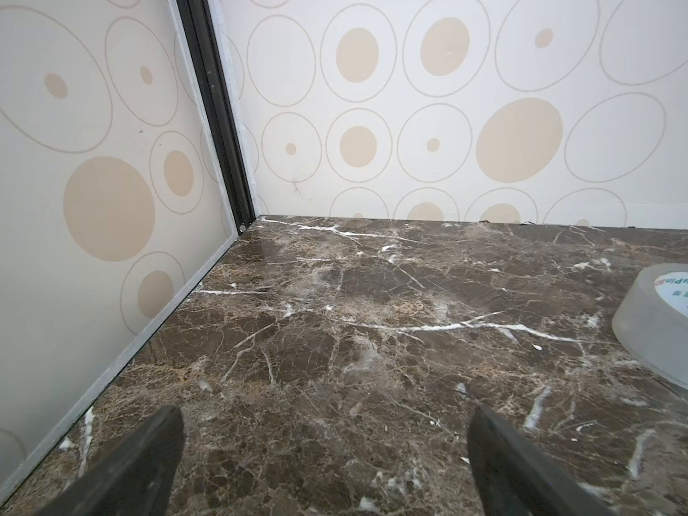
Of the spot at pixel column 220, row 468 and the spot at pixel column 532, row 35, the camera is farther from the spot at pixel column 532, row 35.
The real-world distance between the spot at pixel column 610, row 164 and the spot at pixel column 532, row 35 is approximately 197 mm.
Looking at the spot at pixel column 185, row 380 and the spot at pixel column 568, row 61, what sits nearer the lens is the spot at pixel column 185, row 380.
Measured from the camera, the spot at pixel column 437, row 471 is 187 mm away.
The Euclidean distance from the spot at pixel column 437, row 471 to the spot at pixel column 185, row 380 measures 207 mm.
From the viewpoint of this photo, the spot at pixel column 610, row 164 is 419 mm away.
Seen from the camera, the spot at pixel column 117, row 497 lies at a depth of 61 mm.
